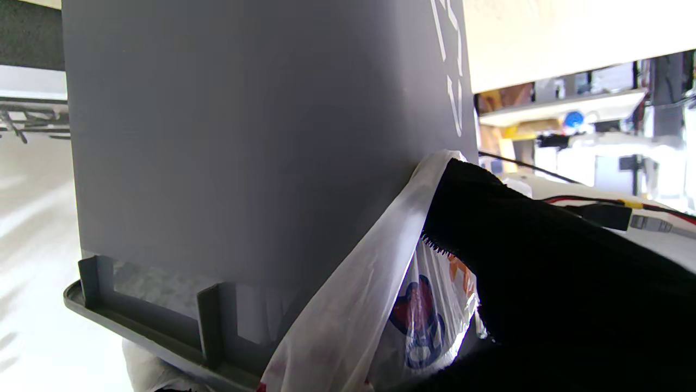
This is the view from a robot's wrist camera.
The z-distance from the camera to pixel 62,55 is 0.320 metres.
Pixel 508,138 and pixel 607,49 are 1.800 metres apart.
The distance from the camera to pixel 52,66 is 0.307 metres.
The distance of pixel 52,66 from pixel 47,230 is about 0.172 metres.
